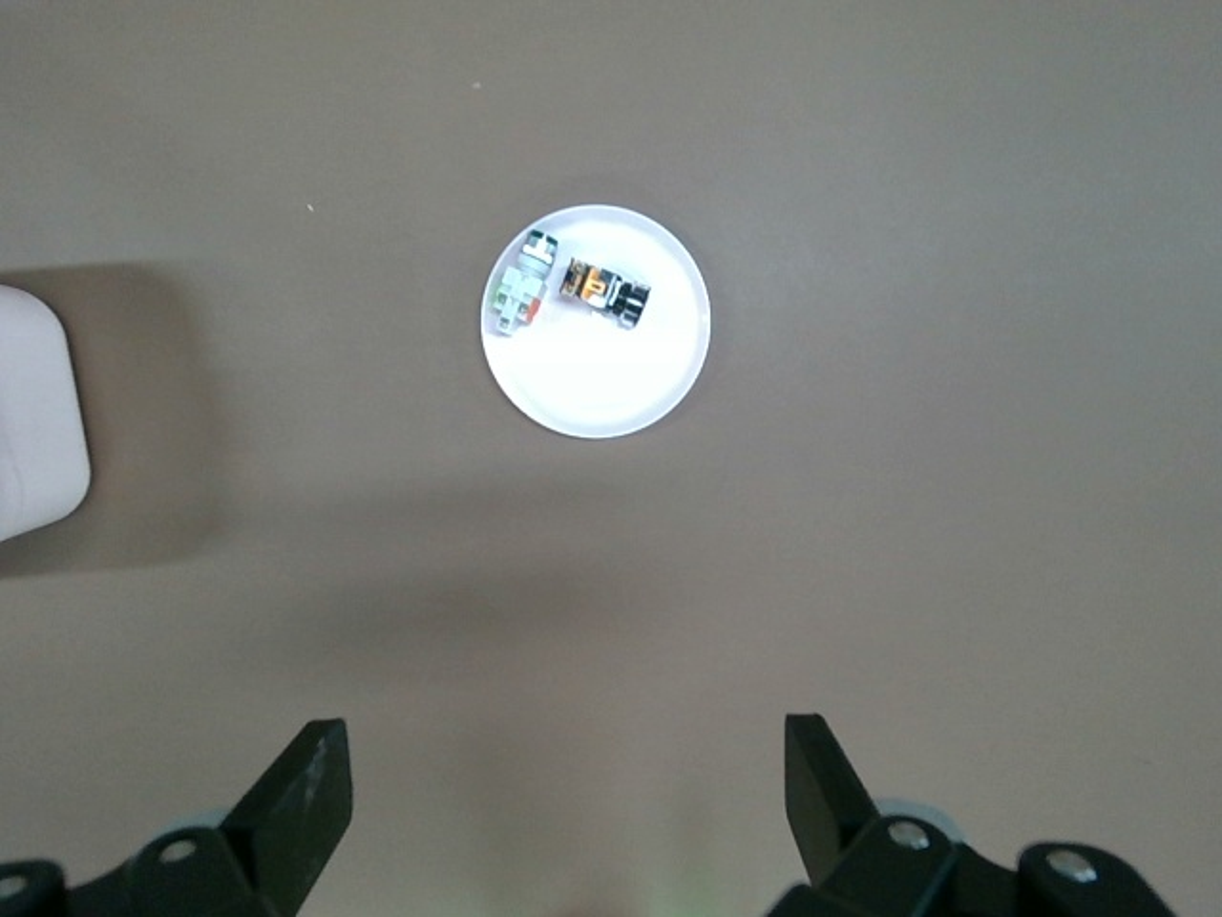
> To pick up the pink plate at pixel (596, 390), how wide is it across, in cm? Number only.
18.7
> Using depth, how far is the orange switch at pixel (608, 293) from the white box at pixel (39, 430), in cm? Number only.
45.3
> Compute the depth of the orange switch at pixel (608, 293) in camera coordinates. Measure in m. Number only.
0.573
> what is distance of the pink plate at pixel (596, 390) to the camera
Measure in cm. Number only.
61.5
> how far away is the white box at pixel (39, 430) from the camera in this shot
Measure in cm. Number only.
56.6
